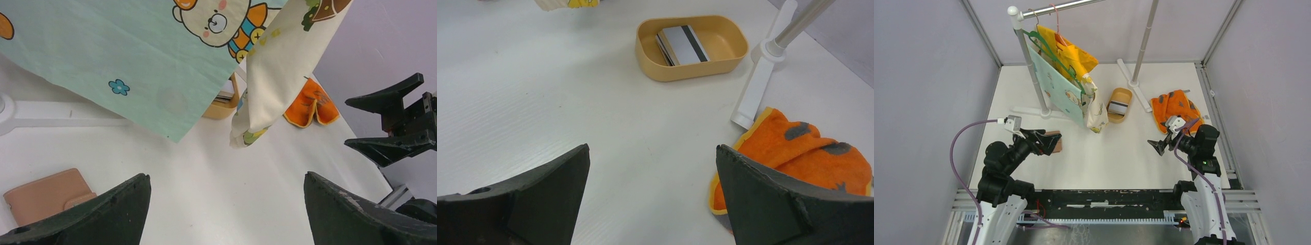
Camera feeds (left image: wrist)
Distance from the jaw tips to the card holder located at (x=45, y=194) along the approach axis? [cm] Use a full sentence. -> The remaining forward travel before the fingers are even with the card holder located at (x=45, y=194) is 7cm.
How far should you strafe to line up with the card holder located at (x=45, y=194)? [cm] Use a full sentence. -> I need to move sideways to line up with the card holder located at (x=45, y=194), and the move is 21cm to the left.
